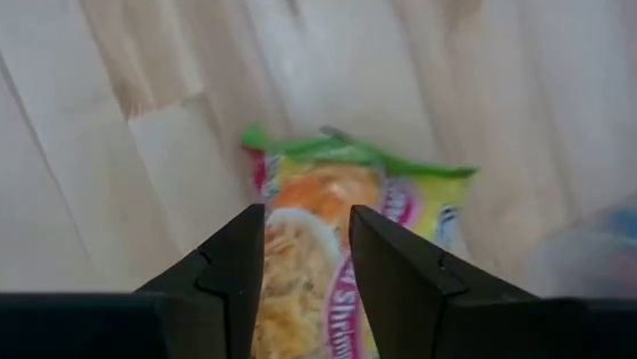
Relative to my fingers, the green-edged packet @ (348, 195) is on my right.
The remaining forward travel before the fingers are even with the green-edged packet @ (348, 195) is 4.9 cm.
